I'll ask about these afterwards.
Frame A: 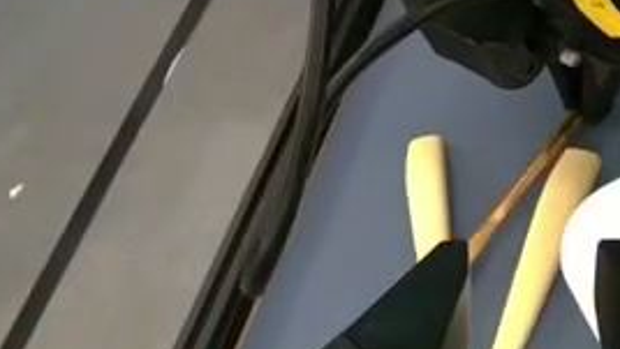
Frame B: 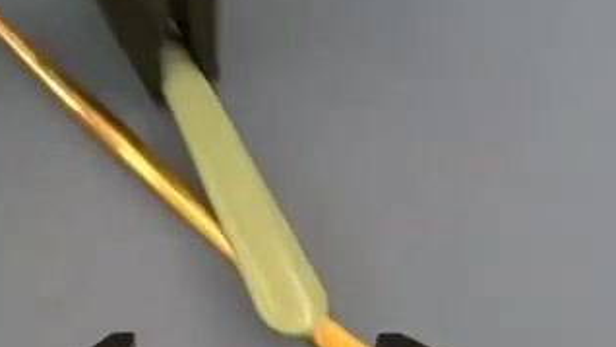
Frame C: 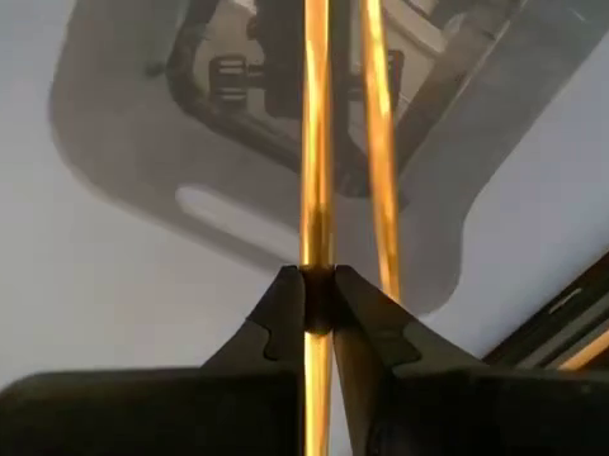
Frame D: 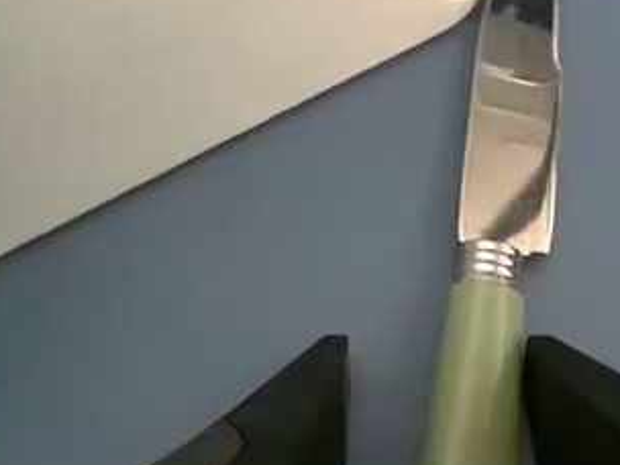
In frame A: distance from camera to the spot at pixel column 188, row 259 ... 1.7 metres.
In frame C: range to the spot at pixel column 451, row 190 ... 0.2 metres.
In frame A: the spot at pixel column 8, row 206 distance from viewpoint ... 2.1 metres.
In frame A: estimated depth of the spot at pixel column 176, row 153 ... 1.9 metres.
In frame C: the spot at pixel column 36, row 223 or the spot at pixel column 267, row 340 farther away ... The spot at pixel column 36, row 223.
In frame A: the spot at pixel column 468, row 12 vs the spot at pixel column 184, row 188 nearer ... The spot at pixel column 468, row 12.
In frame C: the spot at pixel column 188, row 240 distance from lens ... 0.2 metres.
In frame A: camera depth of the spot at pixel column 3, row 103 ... 2.4 metres.
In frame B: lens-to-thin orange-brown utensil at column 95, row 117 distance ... 0.2 metres.
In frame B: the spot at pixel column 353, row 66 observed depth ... 0.2 metres.
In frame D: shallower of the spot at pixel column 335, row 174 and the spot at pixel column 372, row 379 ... The spot at pixel column 372, row 379.
